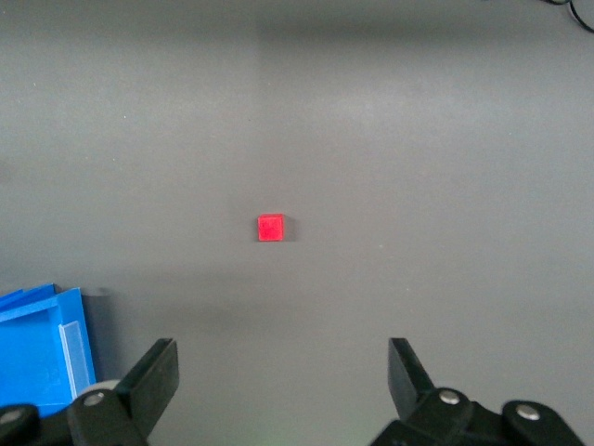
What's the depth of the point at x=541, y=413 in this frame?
About 9.2 cm.
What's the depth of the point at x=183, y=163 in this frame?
About 57.1 cm.
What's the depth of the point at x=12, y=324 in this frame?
About 59.9 cm.
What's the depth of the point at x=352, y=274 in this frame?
About 59.3 cm.
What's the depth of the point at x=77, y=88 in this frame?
About 55.6 cm.
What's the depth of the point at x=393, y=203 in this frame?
About 57.2 cm.
